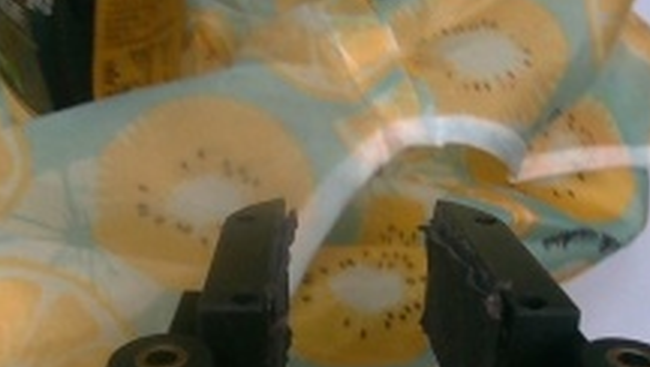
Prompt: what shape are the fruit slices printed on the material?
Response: roughly round

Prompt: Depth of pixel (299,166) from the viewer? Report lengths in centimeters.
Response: 14.7 cm

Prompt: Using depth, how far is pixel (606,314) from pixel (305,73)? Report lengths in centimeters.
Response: 15.0 cm

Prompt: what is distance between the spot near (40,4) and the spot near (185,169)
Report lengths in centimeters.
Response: 4.7 cm

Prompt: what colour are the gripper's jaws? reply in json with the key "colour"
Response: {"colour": "black"}

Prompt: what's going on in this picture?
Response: a gripper's two jaws are open in front of a shiny, crinkled bag-like item with a fruit print on it.

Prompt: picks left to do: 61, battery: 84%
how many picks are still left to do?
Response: there are 61 picks left to do.

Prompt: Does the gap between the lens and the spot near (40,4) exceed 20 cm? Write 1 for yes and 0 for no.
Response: 0

